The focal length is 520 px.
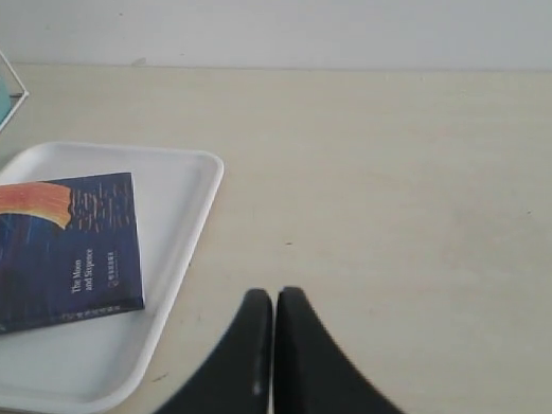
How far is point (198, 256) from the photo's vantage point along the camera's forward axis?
38.9 cm

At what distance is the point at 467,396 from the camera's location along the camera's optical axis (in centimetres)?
29.8

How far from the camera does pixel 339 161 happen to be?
0.488 metres

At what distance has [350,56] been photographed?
25.27 inches

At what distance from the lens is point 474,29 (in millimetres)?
608

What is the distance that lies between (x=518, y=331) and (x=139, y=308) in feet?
0.794

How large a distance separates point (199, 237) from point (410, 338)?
172 millimetres

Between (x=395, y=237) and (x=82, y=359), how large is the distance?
23.4 cm

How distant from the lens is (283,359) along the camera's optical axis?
0.095m

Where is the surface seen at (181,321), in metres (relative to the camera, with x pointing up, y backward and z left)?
(-0.074, -0.342, 0.061)

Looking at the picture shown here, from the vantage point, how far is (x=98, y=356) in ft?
1.065

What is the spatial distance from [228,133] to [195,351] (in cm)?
26.4

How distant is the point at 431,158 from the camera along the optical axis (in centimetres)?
48.8

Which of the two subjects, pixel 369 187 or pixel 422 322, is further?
pixel 369 187

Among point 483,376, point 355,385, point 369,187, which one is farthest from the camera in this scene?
point 369,187

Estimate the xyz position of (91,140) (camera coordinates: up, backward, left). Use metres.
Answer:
(0.067, -0.525, 0.185)

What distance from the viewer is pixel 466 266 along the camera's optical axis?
0.377m

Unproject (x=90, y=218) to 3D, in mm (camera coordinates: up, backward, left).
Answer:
(-9, -399, 141)

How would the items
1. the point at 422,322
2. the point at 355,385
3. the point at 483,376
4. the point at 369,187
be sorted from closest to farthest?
the point at 355,385 → the point at 483,376 → the point at 422,322 → the point at 369,187

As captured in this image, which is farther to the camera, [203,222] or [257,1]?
[257,1]

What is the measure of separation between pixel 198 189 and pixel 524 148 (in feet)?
1.017

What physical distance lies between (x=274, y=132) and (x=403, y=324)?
0.260 meters
